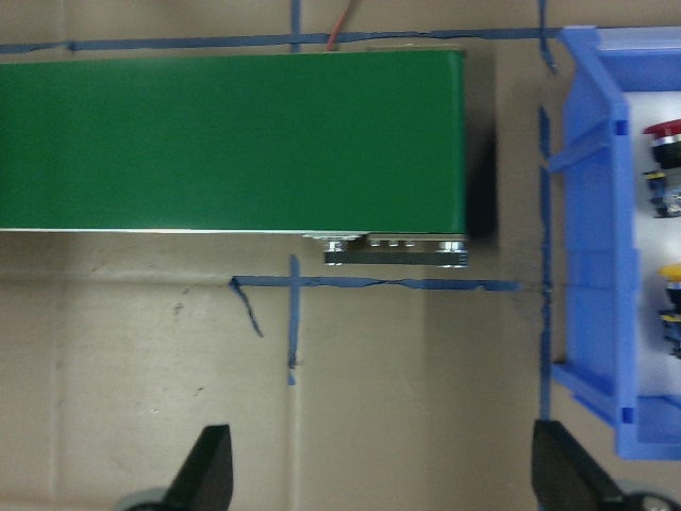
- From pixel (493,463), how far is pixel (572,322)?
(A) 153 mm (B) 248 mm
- A
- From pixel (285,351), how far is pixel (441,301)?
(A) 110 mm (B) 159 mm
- B
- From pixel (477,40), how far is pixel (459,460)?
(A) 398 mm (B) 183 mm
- A
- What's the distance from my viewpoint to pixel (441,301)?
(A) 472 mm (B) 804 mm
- A
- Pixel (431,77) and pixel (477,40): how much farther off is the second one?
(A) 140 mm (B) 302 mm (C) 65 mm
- C
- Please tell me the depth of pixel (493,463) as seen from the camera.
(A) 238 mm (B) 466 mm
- B
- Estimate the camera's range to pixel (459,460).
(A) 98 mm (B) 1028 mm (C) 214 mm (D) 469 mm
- D
